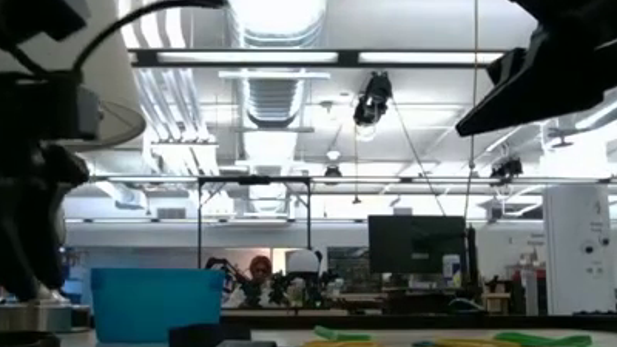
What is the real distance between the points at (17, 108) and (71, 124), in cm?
3.3
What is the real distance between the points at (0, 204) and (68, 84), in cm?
8.4
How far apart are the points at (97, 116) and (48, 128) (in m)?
0.045
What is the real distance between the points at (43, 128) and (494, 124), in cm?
30.7
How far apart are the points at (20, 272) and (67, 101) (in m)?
0.111
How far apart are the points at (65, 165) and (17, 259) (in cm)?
10.3
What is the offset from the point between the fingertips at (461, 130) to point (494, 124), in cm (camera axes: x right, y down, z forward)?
1.7, -0.1, -1.6
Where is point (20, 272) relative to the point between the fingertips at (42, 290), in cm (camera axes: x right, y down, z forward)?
-0.2, -1.4, -2.6
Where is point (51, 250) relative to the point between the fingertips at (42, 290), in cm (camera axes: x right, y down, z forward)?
0.0, -2.7, 1.5
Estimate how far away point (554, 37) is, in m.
0.329
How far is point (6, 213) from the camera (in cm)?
31.2
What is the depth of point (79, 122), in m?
0.315
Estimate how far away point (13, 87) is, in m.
0.308
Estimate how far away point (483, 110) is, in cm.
36.4
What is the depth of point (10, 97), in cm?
30.8
